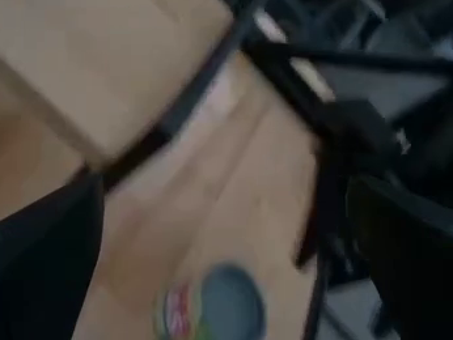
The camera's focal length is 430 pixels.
Determine the vertical component, in the gripper camera image, of the can @ (x=210, y=309)'s offset from the gripper's pointing line. Use inches. Just the number. Count down as positive. +6.6
